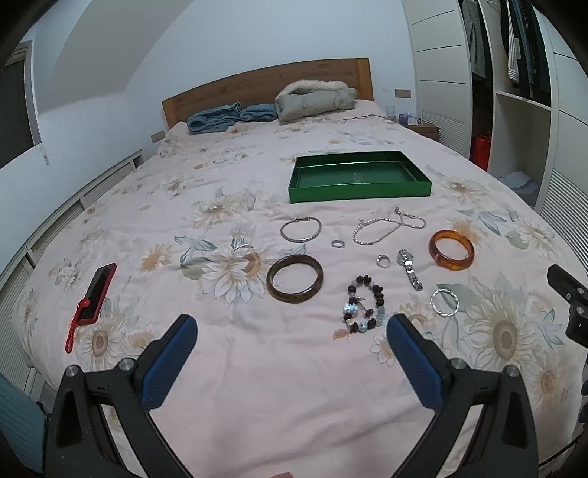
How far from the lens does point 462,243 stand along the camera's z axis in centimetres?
28.8

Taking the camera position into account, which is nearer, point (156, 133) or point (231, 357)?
point (231, 357)

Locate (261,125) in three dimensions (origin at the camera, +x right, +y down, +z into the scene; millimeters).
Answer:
(-220, -779, 1425)

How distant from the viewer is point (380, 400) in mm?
158

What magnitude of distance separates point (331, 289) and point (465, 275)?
0.623ft

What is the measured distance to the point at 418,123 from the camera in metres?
1.503

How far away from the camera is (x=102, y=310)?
28.9 cm

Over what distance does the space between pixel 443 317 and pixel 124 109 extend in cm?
267.9

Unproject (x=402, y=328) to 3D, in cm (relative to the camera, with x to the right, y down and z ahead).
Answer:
(5.0, 4.1, 9.1)

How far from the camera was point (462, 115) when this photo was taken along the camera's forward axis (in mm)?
1102

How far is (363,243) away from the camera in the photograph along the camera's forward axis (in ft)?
1.085

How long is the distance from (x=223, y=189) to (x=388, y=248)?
1.483 feet

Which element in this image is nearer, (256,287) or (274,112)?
(256,287)

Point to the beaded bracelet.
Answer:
(364, 304)

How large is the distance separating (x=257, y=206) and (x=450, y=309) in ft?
1.315

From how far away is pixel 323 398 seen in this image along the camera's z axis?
170 millimetres

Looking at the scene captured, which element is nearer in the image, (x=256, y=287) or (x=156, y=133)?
(x=256, y=287)

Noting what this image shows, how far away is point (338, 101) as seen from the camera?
1.277m
